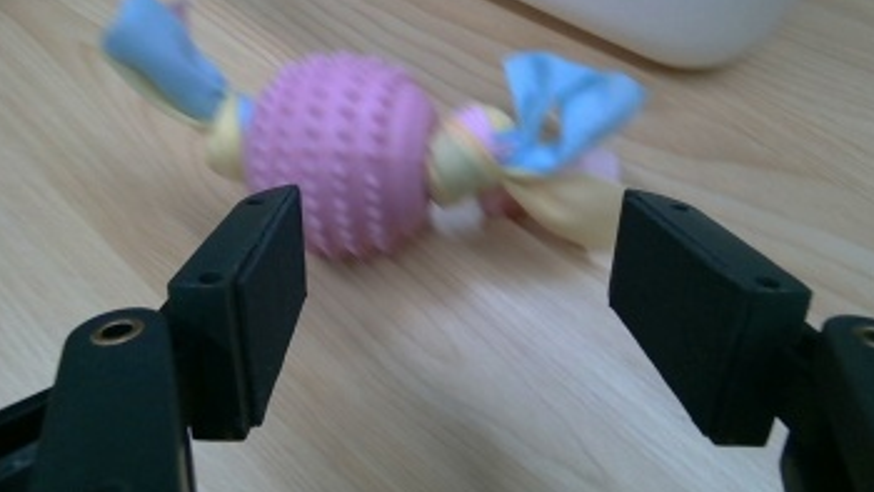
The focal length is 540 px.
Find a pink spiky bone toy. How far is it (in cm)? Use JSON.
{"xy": [338, 133], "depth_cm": 13.2}
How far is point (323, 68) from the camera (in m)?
0.140
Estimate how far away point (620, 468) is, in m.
0.138
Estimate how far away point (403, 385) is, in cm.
14.9
